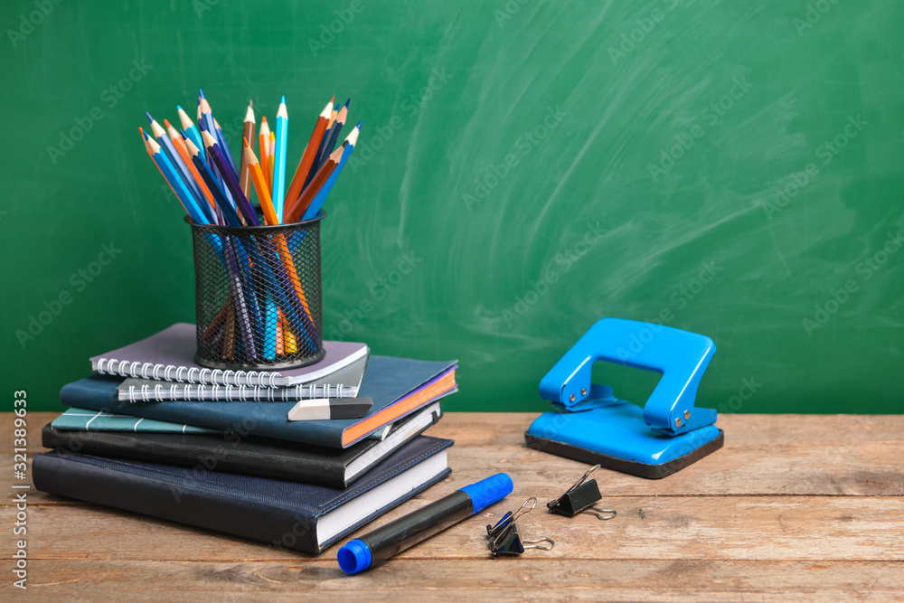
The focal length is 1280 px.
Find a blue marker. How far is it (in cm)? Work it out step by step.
Position in the image: (423, 523)
Edges: (340, 565), (510, 480)
Size in pixels = √((510 − 340)² + (565 − 480)²) = 190 px
Physical size ≈ 11.3 cm
Distance = focal length × physical size ÷ size in pixels = 1280 × 11.3 ÷ 190 = 76.1 cm
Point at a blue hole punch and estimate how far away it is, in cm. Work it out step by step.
Position in the image: (624, 419)
Edges: (533, 421), (696, 392)
Size in pixels = √((696 − 533)² + (421 − 392)²) = 166 px
Physical size ≈ 11.7 cm
Distance = focal length × physical size ÷ size in pixels = 1280 × 11.7 ÷ 166 = 90.2 cm
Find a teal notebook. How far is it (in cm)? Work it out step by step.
Position in the image: (117, 422)
Edges: (54, 419), (219, 431)
Size in pixels = √((219 − 54)² + (431 − 419)²) = 165 px
Physical size ≈ 10.8 cm
Distance = focal length × physical size ÷ size in pixels = 1280 × 10.8 ÷ 165 = 83.8 cm
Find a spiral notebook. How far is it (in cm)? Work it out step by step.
Position in the image: (183, 363)
Edges: (93, 358), (364, 355)
Size in pixels = √((364 − 93)² + (358 − 355)²) = 271 px
Physical size ≈ 18.2 cm
Distance = focal length × physical size ÷ size in pixels = 1280 × 18.2 ÷ 271 = 86.0 cm
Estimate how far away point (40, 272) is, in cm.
100.1
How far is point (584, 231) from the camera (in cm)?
96.8
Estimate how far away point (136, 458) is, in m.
0.829
